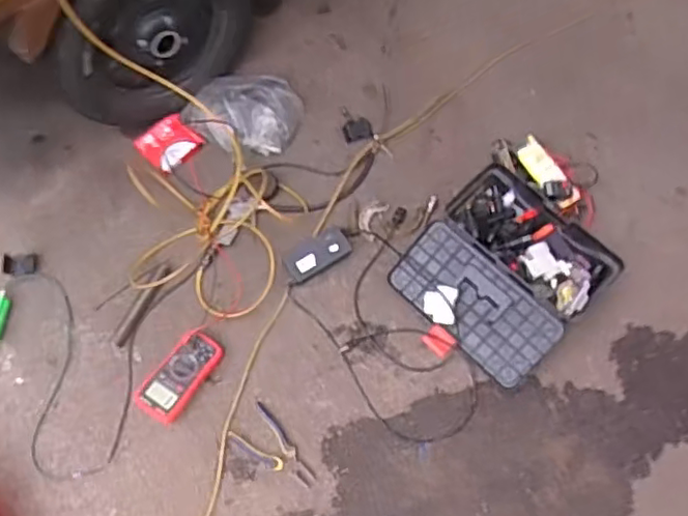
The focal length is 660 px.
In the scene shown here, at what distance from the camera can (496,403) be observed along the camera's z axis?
1.335 metres

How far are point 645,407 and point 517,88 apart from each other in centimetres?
79.4

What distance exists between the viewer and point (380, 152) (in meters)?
1.522

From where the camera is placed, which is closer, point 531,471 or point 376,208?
point 531,471

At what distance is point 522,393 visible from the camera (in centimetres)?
135.0

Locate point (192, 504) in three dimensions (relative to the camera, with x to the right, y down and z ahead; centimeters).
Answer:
(-29.0, 47.1, 125.7)

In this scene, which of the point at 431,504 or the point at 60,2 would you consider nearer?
the point at 60,2

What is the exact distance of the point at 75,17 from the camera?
1.184 m

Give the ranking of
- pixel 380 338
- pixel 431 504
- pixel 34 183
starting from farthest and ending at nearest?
pixel 34 183
pixel 380 338
pixel 431 504

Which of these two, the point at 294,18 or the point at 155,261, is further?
the point at 294,18

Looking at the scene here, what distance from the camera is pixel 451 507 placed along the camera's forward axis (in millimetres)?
1257

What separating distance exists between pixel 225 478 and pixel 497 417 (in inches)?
21.81

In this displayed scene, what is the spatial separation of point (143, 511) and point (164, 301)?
414 millimetres

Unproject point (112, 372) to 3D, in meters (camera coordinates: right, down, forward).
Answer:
(-0.476, 0.235, 1.350)

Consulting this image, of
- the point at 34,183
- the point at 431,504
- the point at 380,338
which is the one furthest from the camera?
the point at 34,183

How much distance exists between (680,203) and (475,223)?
514 mm

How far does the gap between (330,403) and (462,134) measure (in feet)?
2.347

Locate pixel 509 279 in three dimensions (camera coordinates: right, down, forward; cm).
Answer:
(33.8, 4.3, 134.2)

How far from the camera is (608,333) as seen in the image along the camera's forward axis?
1.373 m

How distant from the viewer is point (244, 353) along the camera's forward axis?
4.430 feet

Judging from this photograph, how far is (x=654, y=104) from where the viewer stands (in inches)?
61.68

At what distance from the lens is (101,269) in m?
1.421

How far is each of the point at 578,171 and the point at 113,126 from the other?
3.482 ft
